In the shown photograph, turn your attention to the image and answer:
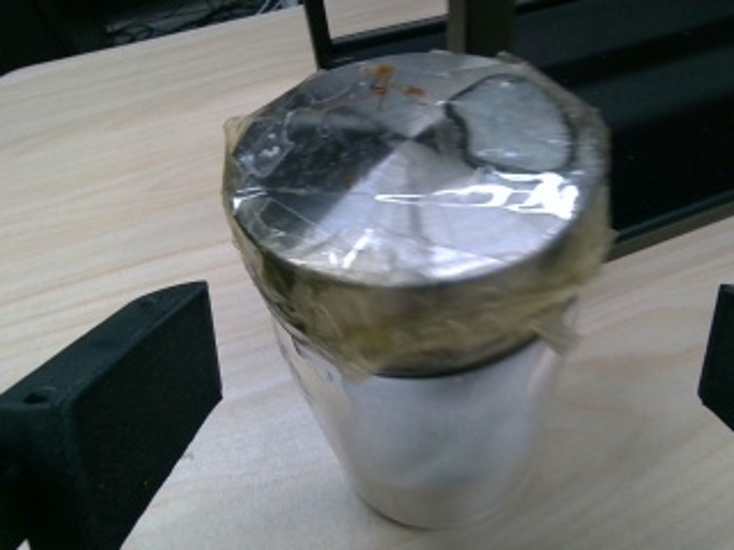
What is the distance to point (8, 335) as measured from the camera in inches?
8.34

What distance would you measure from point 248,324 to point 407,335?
0.487 feet

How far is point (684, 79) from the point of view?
0.25 meters

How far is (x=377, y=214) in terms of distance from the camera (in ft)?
0.23

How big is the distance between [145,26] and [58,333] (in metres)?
2.15

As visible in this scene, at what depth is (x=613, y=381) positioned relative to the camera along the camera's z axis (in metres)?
0.17

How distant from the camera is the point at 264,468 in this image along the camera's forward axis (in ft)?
0.55

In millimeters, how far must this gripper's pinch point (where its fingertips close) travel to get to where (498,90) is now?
48

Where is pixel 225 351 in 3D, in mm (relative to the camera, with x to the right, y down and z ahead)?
(-54, 30, 199)

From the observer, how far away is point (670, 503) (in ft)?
0.46

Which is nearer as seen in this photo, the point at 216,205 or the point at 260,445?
the point at 260,445

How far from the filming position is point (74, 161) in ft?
0.92

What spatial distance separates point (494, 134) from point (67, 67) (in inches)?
14.72

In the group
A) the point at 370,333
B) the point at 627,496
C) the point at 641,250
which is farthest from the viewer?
the point at 641,250

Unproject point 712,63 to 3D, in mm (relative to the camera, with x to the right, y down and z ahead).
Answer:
(188, -116, 254)

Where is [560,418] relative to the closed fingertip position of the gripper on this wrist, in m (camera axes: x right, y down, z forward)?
(0.045, 0.041, 0.049)

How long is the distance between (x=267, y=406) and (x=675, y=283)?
0.538 feet

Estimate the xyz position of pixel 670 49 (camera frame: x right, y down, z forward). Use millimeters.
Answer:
(173, -129, 267)

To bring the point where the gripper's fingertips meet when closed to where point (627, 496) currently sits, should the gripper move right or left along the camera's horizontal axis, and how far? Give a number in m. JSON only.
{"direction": "right", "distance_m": 0.058}

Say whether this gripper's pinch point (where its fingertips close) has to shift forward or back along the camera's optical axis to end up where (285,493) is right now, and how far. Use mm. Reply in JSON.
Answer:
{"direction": "forward", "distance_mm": 49}

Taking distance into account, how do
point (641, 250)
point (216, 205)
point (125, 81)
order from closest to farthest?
1. point (641, 250)
2. point (216, 205)
3. point (125, 81)

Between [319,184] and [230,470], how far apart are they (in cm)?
12.7

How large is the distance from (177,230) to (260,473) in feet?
0.41

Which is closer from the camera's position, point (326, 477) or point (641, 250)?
point (326, 477)

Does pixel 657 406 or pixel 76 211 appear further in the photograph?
pixel 76 211

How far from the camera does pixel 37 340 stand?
208 millimetres

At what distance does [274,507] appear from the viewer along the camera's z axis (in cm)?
15.9
